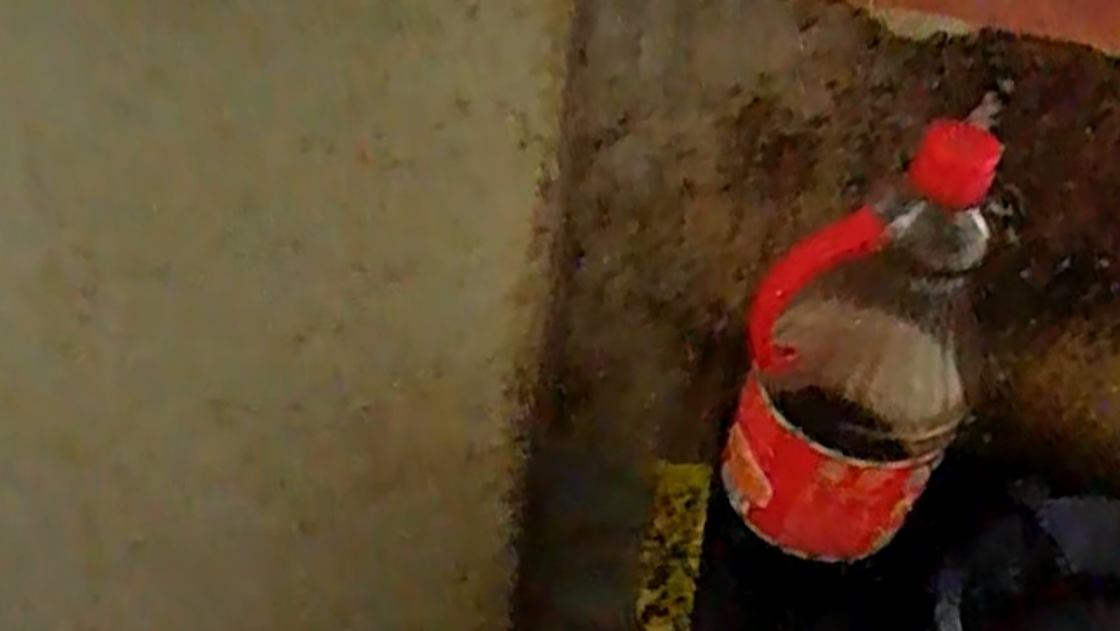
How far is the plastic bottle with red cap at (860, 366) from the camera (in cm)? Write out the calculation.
Endpoints: (943, 116), (857, 560)
Real span ≈ 23.1 cm
Span in the image = √((943 - 857)² + (560 - 116)²) = 452 px
Focal length ≈ 1110 px
Depth = focal length · real span / span in the image = 1110 · 23.1 / 452 = 56.7 cm
